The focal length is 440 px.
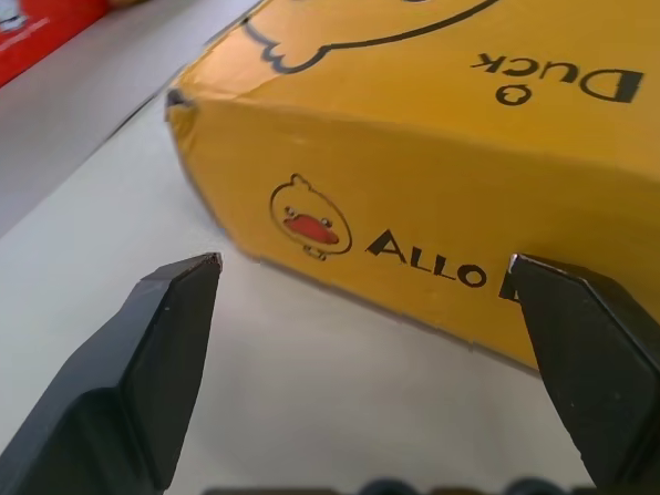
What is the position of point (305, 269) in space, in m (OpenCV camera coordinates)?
(-0.009, 0.008, 0.157)

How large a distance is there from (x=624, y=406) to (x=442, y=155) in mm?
56

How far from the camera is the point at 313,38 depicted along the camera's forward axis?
0.12 m

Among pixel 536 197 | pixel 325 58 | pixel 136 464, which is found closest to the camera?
pixel 136 464

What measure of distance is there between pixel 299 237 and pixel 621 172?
9.1 cm

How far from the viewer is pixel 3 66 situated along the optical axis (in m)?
0.35

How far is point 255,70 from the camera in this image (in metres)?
0.12

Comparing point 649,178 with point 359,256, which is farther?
point 359,256

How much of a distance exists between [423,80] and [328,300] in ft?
0.28

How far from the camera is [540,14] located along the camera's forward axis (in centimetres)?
10.8

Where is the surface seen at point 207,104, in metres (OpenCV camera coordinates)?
(-0.034, -0.040, 0.122)

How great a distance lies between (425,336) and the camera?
0.468 feet

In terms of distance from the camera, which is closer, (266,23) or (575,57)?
(575,57)

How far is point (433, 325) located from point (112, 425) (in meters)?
0.10

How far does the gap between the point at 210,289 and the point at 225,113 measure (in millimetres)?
51

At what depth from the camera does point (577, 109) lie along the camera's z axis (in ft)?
0.29

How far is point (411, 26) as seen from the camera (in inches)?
4.55

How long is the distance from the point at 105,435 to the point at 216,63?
103mm

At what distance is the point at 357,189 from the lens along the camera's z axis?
113mm

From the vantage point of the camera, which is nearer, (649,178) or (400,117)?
(649,178)

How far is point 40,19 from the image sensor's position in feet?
1.21

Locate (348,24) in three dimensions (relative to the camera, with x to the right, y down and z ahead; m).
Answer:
(0.005, -0.063, 0.123)

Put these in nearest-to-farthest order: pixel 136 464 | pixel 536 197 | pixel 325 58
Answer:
pixel 136 464, pixel 536 197, pixel 325 58
